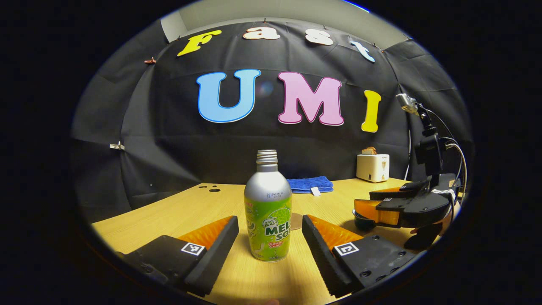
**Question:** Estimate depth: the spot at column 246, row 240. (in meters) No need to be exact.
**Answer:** 0.21 meters

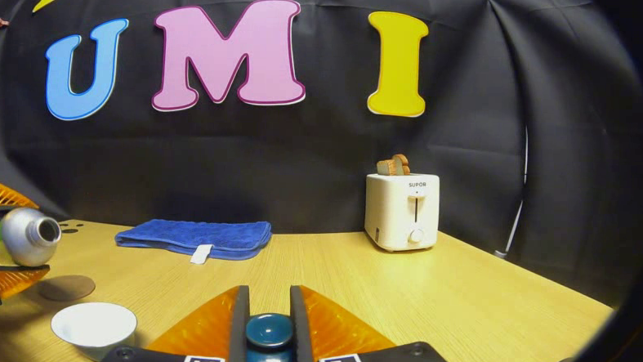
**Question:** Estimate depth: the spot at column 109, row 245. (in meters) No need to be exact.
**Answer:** 0.46 meters

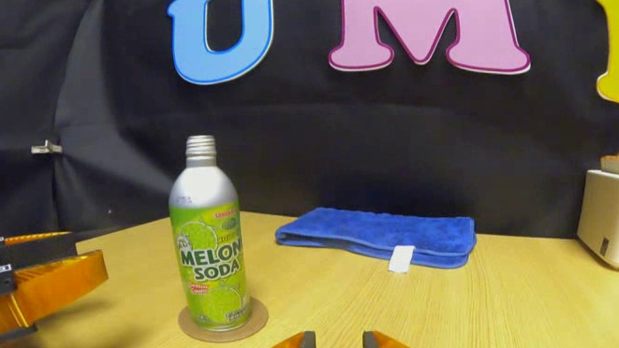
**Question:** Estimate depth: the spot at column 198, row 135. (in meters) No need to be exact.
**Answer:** 0.73 meters

